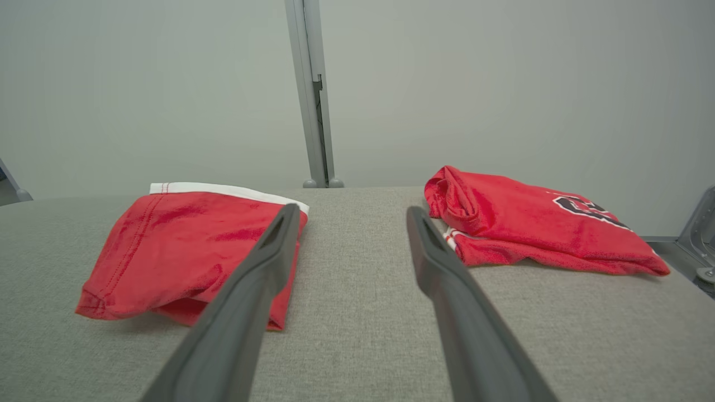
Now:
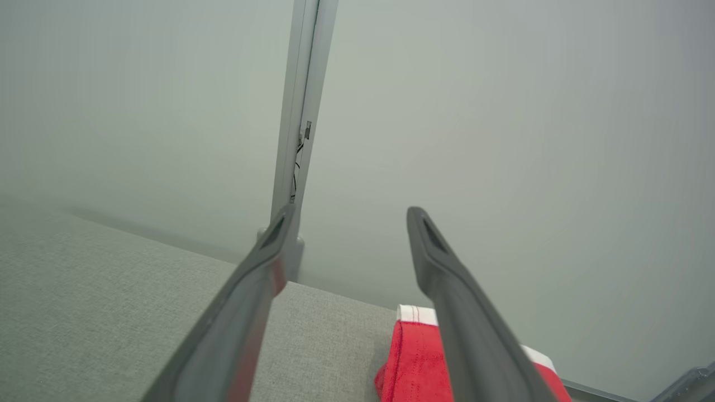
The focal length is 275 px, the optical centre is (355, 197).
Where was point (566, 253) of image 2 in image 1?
[589, 120]
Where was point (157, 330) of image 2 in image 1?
hidden
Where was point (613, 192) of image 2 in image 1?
[611, 49]
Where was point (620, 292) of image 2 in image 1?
[653, 142]
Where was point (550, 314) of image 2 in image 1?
[594, 184]
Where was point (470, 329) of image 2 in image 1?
on the gripper
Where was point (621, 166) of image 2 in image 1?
[610, 23]
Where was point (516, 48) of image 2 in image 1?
out of view
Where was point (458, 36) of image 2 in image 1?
out of view
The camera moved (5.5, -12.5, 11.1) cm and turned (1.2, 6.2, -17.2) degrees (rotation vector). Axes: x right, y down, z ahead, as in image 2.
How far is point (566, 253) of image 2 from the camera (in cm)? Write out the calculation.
In image 1: (589, 120)
Lens distortion: too large to triangulate
Depth by eye ≈ 56.6 cm
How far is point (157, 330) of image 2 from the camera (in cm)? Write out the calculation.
In image 1: hidden, so can't triangulate
Depth by eye ≈ 24.5 cm
